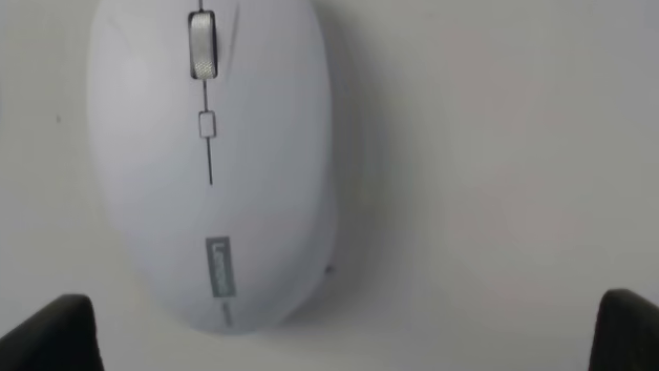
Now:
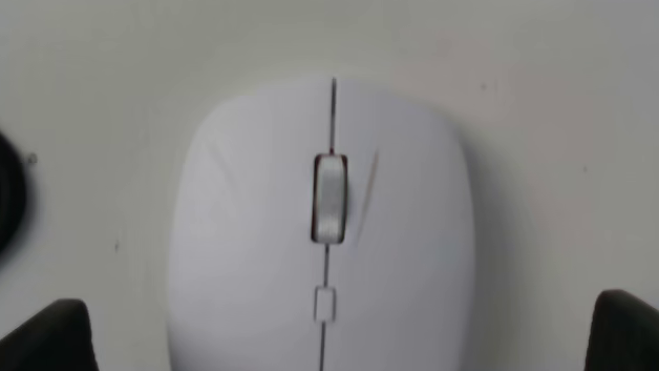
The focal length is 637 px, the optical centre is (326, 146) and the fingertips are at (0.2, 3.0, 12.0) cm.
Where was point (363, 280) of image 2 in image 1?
[235, 104]
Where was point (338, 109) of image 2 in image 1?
out of view
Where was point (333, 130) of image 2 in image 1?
out of view
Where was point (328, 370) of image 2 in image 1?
[217, 174]
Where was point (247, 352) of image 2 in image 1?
[153, 169]
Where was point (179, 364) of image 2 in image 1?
[107, 188]
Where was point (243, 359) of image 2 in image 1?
[151, 175]
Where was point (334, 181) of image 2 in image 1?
[204, 30]
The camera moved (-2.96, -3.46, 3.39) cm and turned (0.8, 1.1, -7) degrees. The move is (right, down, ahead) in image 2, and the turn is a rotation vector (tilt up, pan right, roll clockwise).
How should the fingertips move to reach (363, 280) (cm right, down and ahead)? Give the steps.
Same point in image 1: (235, 104)
Lens distortion: small
With the camera's turn undone = (235, 104) rotated by (-0.8, -1.1, 7) degrees = (228, 101)
Disparity in y = 101 - 280 = -179 px
Pixels from centre = 101 - 146 = -45 px
Depth = (focal length · move down - pixels from centre · move ahead) / disparity = (637 · (-3.46) - (-45) · 3.39) / (-179) = (-2204.02 - (-152.55)) / (-179) = -2051.47 / (-179) = 11.5 cm
Right of the camera = (x - centre x) · depth / focal length = (363 - 326) · 11.5 / 637 = 0.7 cm
Down from the camera = (y - centre y) · depth / focal length = (280 - 146) · 11.5 / 637 = 2.4 cm
From the fingertips = (right, down, depth) - fingertips = (0.7, 2.4, 11.5) - (0.2, 3.0, 12.0) = (0.5, -0.6, -0.5) cm
Between the fingers? yes
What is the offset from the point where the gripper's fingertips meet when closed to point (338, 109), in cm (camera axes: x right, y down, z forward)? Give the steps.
Same point in image 1: out of view, so can't triangulate
Estimated depth ≈ 12.0 cm
Right of the camera = (x - centre x) · depth / focal length = (338 - 326) · 12.0 / 637 = 0.2 cm
Down from the camera = (y - centre y) · depth / focal length = (109 - 146) · 12.0 / 637 = -0.7 cm
From the fingertips = (right, down, depth) - fingertips = (0.2, -0.7, 12.0) - (0.2, 3.0, 12.0) = (0.0, -3.7, 0.0) cm
Between the fingers? no
